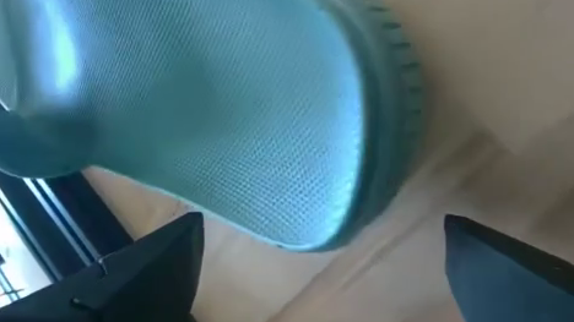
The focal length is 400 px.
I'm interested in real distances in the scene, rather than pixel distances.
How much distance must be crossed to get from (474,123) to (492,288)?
0.047 meters

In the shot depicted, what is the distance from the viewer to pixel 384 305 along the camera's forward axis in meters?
0.142

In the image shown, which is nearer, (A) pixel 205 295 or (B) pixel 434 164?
(B) pixel 434 164

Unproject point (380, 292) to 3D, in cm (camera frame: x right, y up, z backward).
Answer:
(3.4, -4.7, -14.2)

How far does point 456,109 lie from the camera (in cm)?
11.0

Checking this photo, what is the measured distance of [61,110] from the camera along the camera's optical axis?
169 mm

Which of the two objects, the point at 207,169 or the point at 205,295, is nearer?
the point at 207,169

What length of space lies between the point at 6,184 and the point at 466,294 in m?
0.276

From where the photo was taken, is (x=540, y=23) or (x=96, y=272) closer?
(x=96, y=272)

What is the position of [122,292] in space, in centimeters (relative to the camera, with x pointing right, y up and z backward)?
(-2.7, -2.1, -6.4)

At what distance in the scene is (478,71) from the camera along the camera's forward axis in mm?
105

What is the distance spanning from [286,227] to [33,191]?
196mm

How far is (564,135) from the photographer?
98 mm

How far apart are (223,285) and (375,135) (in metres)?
0.127

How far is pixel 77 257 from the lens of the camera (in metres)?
0.234

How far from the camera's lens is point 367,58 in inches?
3.66

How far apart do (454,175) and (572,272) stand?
0.160 feet

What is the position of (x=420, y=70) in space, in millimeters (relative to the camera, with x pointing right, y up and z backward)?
(38, 26, -112)

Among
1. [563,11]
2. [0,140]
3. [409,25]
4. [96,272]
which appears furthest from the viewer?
[0,140]

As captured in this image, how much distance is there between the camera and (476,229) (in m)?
0.093

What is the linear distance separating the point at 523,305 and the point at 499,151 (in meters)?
0.047

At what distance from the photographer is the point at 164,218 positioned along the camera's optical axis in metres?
0.204

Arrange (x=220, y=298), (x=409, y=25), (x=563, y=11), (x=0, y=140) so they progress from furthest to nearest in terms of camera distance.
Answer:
(x=220, y=298), (x=0, y=140), (x=409, y=25), (x=563, y=11)
